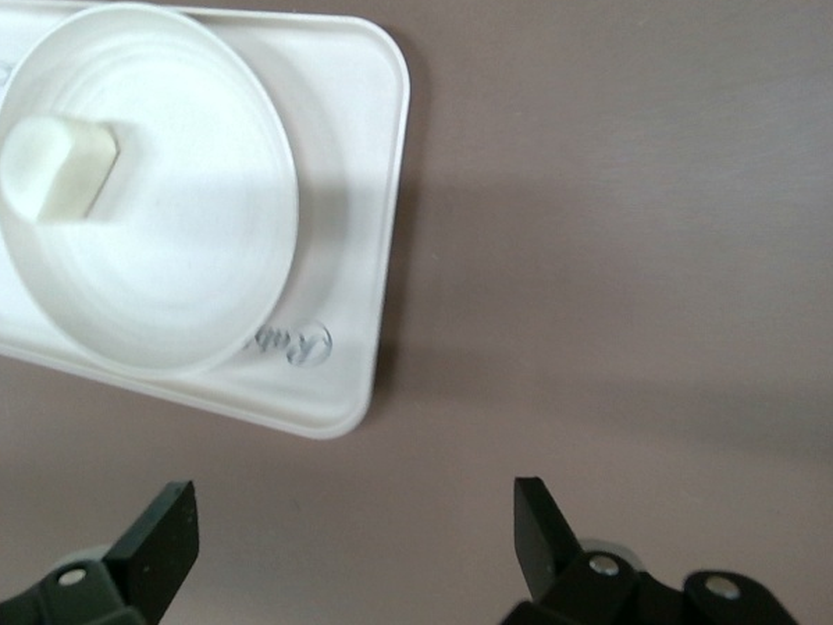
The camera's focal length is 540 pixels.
Is the bun in the direction the gripper goes when it moves left in the camera image? -> yes
If I rotate the picture 90 degrees clockwise, is the gripper below or above the bun? -> below
